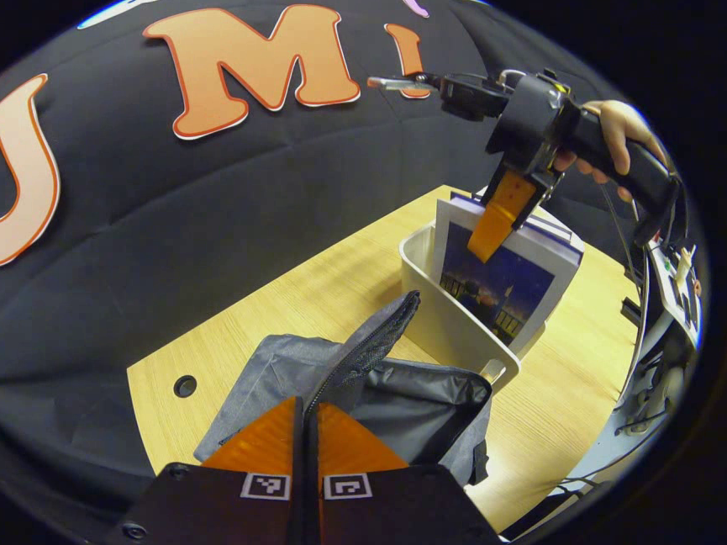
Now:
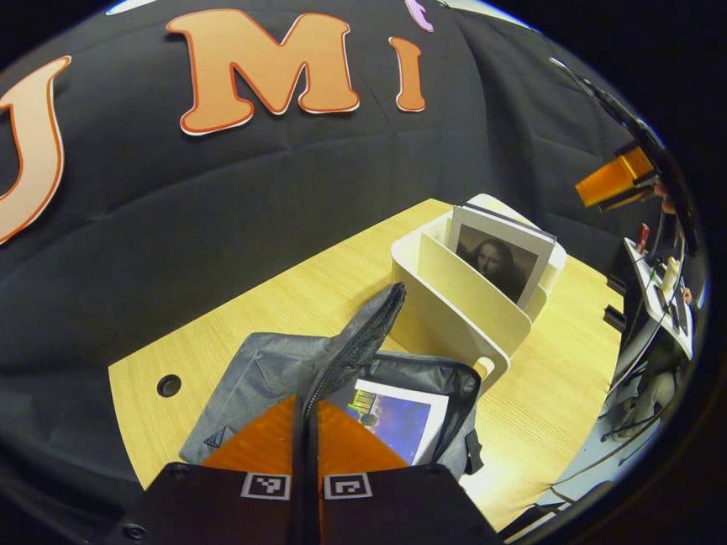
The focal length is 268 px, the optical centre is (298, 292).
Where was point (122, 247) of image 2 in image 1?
[129, 256]
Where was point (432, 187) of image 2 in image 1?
[444, 173]
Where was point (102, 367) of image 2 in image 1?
[121, 370]
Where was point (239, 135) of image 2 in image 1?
[237, 135]
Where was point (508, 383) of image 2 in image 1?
[520, 381]
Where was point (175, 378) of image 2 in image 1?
[191, 379]
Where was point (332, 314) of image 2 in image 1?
[344, 310]
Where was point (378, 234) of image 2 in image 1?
[390, 224]
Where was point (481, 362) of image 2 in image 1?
[491, 365]
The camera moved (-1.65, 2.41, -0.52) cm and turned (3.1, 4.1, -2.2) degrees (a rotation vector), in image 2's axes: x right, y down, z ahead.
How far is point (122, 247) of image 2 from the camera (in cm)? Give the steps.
Same point in image 1: (129, 256)
Lens distortion: too large to triangulate
Depth ≈ 37.1 cm
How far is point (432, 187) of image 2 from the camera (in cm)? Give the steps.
Same point in image 1: (444, 173)
Lens distortion: too large to triangulate
Depth ≈ 76.2 cm
